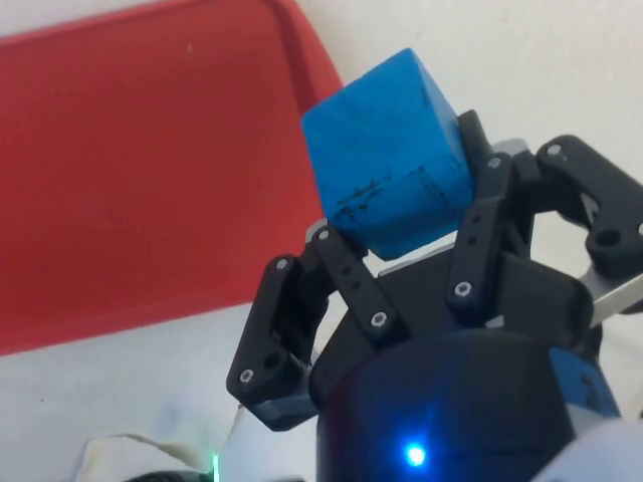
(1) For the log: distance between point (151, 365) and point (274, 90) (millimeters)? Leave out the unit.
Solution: 315
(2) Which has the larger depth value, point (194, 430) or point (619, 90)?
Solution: point (194, 430)
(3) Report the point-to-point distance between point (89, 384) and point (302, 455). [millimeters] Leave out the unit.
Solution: 216
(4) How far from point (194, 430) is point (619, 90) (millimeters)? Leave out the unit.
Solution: 495
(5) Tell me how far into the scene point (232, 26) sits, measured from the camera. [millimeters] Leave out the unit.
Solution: 354
